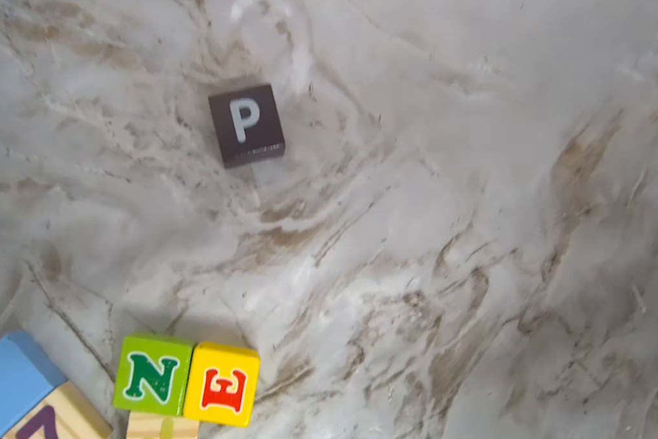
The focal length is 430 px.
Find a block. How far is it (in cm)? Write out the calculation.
Location: (221, 390)
Endpoints: (189, 379), (255, 390)
Span in pixels = √((255 − 189)² + (390 − 379)²) = 67 px
True span ≈ 2.8 cm
Distance = focal length × true span ÷ span in pixels = 430 × 2.8 ÷ 67 = 18.0 cm
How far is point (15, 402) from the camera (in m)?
0.180
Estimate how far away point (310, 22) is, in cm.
21.8
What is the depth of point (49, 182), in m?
0.200
